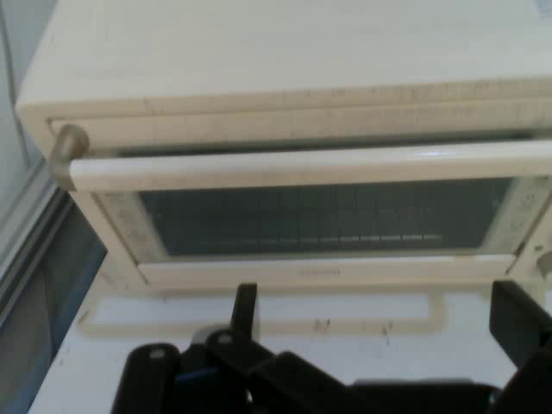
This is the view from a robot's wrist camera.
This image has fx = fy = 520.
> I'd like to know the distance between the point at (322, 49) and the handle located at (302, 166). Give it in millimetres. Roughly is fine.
My estimate is 95 mm.
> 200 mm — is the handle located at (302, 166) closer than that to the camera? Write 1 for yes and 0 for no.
0
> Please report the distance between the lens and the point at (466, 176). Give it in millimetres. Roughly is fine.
The depth is 348 mm.
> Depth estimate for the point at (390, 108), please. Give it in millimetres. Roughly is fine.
Around 367 mm.
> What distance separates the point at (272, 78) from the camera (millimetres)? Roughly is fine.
I'd estimate 366 mm.
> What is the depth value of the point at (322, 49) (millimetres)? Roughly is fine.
Depth: 378 mm.
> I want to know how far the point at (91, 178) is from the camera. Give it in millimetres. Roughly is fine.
Roughly 358 mm.
